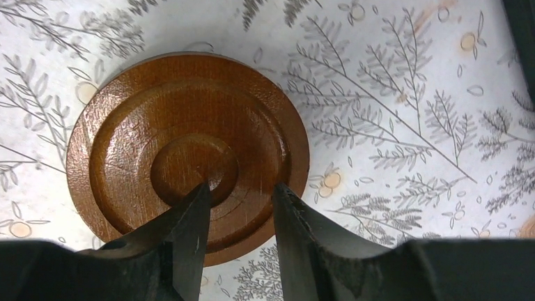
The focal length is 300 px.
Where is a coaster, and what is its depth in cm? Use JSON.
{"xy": [191, 122], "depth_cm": 13.3}
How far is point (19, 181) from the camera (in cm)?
13.4
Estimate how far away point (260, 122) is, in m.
0.138
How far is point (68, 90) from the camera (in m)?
0.123
